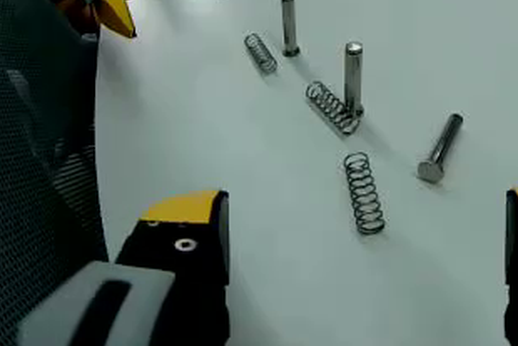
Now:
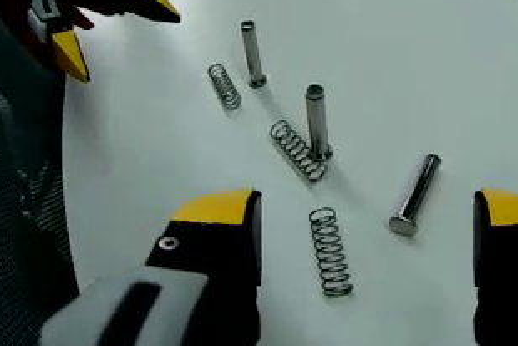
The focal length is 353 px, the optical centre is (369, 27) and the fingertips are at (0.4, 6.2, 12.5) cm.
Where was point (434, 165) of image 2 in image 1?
[457, 124]
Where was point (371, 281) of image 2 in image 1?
[401, 221]
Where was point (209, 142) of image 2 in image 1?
[246, 101]
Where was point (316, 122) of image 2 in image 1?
[351, 82]
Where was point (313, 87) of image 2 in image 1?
[351, 43]
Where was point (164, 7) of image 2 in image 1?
out of view
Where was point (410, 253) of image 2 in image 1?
[436, 198]
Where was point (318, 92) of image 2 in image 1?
[356, 47]
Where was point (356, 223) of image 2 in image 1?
[387, 169]
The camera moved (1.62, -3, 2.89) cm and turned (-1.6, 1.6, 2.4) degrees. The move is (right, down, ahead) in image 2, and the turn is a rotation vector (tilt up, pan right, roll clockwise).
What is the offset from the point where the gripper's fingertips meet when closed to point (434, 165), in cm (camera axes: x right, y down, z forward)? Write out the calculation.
Match in image 1: (457, 124)
Lens distortion: too large to triangulate
Depth ≈ 20.9 cm
Right of the camera ≈ 4.1 cm
Down from the camera ≈ 8.7 cm
From the fingertips = (right, down, depth) − fingertips = (4.1, 8.7, 20.9) − (0.4, 6.2, 12.5) = (3.7, 2.5, 8.4) cm
If I closed now, would that point be between the fingertips? no
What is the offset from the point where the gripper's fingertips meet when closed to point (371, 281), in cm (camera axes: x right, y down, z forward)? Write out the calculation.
Match in image 1: (401, 221)
Lens distortion: too large to triangulate
Depth ≈ 15.1 cm
Right of the camera ≈ 0.1 cm
Down from the camera ≈ 13.4 cm
From the fingertips = (right, down, depth) − fingertips = (0.1, 13.4, 15.1) − (0.4, 6.2, 12.5) = (-0.3, 7.2, 2.6) cm
If I closed now, would that point be between the fingertips? no
